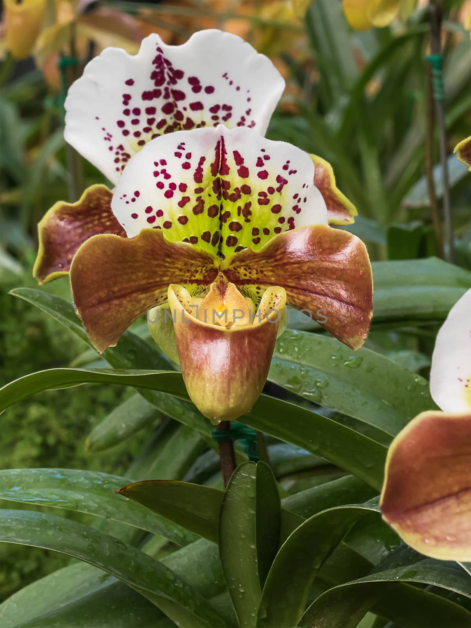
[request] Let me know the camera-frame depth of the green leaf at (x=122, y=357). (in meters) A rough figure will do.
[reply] I'd estimate 0.36 m.
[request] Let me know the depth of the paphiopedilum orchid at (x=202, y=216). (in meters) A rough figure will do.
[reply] I'd estimate 0.30 m.
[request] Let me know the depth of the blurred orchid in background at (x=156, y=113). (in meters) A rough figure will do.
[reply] I'd estimate 0.33 m.
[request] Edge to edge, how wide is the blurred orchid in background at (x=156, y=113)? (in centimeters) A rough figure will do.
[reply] Around 10 cm across.
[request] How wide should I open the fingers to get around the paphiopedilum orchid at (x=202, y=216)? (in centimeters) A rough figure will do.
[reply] Something like 10 cm.
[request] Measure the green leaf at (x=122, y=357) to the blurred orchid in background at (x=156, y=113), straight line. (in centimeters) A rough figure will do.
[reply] Best guess: 9 cm.
